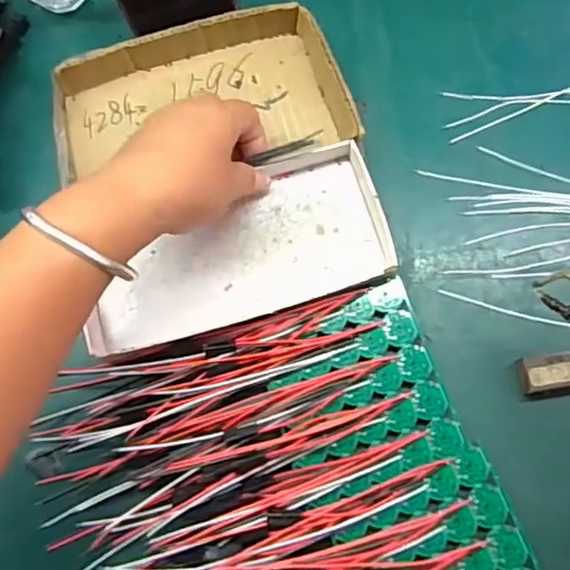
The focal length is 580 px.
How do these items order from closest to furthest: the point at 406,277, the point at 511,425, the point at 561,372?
the point at 561,372 → the point at 406,277 → the point at 511,425

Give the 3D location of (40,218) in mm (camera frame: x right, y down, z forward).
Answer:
(-106, -31, 263)

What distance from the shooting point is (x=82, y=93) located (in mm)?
406

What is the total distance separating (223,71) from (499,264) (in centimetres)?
23.2

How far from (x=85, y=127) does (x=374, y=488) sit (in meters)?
0.295

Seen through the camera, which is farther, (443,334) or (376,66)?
(376,66)

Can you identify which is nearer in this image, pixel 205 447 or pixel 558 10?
pixel 205 447

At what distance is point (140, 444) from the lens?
1.127 ft

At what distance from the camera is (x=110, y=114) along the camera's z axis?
40.1 cm

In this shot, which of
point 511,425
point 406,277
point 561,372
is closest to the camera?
point 561,372

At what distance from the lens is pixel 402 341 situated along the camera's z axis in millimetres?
349

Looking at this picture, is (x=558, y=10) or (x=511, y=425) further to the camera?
(x=511, y=425)

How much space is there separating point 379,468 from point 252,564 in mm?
82

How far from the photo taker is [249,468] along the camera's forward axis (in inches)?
12.94

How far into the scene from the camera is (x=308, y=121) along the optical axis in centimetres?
39.0

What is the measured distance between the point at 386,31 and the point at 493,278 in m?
0.198

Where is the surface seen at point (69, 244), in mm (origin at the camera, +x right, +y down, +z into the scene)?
(-92, -20, 259)

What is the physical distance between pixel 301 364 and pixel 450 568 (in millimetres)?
132

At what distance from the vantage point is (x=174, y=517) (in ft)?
1.082

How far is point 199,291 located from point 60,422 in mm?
111

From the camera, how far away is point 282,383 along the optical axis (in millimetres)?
352

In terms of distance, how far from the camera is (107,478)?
13.90 inches

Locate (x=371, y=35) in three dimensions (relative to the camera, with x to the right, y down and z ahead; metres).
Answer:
(0.065, -0.186, 0.406)
